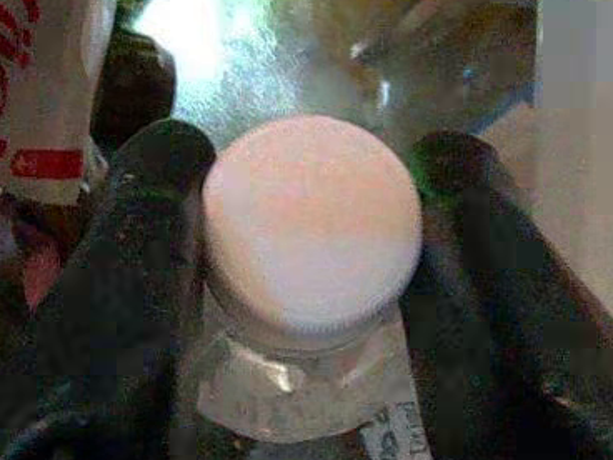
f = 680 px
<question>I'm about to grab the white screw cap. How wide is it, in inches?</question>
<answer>1.0</answer>
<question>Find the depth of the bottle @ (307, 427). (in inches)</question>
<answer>4.4</answer>
